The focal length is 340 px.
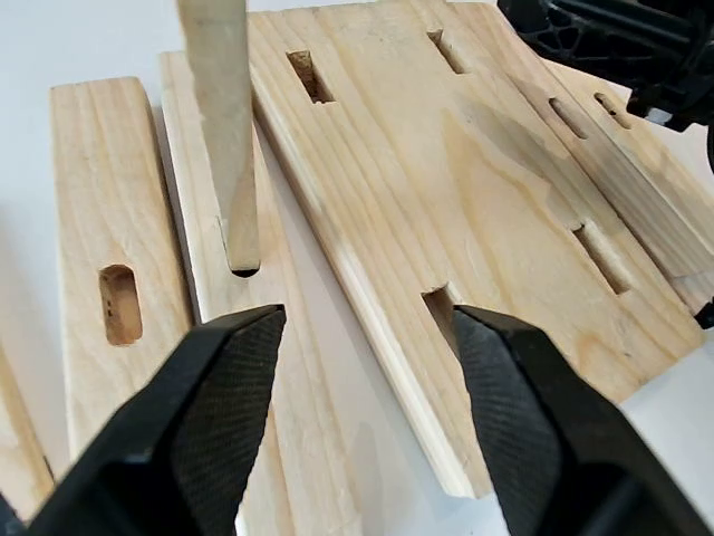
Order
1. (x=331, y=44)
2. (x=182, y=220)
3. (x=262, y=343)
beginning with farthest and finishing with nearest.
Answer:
1. (x=331, y=44)
2. (x=182, y=220)
3. (x=262, y=343)

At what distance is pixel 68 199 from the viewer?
131 millimetres

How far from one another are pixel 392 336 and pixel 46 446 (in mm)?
123

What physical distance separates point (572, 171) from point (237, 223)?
17.6cm

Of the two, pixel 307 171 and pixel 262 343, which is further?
pixel 307 171

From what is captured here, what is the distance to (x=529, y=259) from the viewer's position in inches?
6.08

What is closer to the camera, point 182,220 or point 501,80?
point 182,220

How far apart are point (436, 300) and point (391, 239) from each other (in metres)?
0.032

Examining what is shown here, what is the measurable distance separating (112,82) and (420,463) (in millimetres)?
218

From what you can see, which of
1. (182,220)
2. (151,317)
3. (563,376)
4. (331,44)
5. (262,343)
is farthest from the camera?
(331,44)

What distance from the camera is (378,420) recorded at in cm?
13.7

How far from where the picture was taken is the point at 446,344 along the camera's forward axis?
12.9 centimetres

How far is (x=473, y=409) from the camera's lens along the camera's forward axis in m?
0.084

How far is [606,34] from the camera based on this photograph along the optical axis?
0.425 ft

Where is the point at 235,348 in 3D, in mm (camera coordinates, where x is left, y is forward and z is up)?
(26, 69, -12)

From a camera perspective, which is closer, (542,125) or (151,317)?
(151,317)

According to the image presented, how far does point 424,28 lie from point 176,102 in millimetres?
152

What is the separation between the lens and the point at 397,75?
0.186 meters

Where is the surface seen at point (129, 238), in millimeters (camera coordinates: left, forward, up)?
(89, 129, 21)

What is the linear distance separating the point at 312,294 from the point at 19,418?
109 mm

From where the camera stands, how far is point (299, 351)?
12.3 cm

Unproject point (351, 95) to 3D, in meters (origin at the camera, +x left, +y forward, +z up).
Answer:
(0.006, 0.173, 0.101)

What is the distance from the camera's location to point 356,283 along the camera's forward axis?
0.447ft
